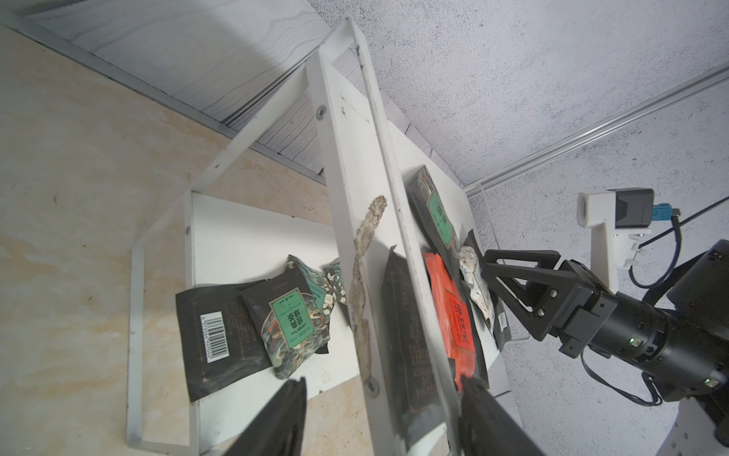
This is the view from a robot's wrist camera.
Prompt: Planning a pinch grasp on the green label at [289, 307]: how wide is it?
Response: 31 millimeters.

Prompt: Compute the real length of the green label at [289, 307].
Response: 48 millimeters.

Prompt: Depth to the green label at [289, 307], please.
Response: 259 millimeters.

